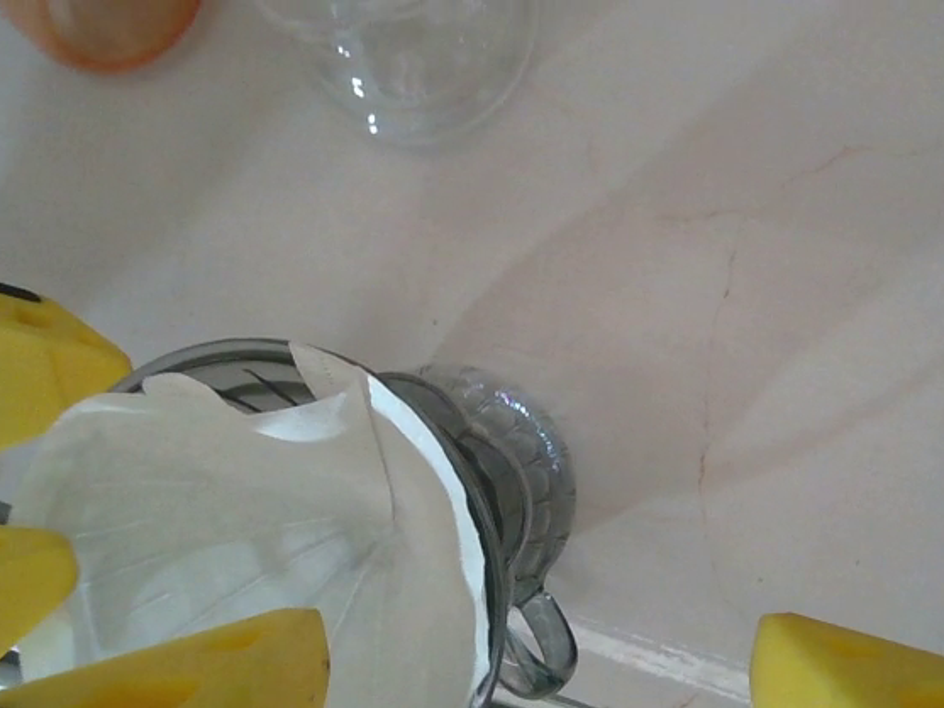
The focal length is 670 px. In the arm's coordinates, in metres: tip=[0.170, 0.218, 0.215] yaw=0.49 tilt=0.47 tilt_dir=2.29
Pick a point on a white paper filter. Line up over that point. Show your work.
White paper filter: at (246, 508)
Spot straight below the gripper: (591, 476)
Offset right in the picture ~ -0.069 m
Offset up in the picture ~ 0.011 m (as if seen from straight overhead; perspective puts the point's pixel below the landing spot)
Picture right, in the arm's axes = (cos(yaw), sin(yaw)) = (cos(0.49), sin(0.49)) = (0.882, 0.471)
Picture up, in the arm's axes = (-sin(yaw), cos(yaw)) = (-0.471, 0.882)
Move = offset right * picture right + offset up * picture up = -0.069 * (0.882, 0.471) + 0.011 * (-0.471, 0.882) = (-0.066, -0.023) m
Target = tip + move = (0.170, 0.218) + (-0.066, -0.023) = (0.104, 0.195) m
Length of the move = sqrt((-0.066)**2 + (-0.023)**2) = 0.070 m
Lined up before moving (within 0.02 m)? 0.070 >= 0.02, so no
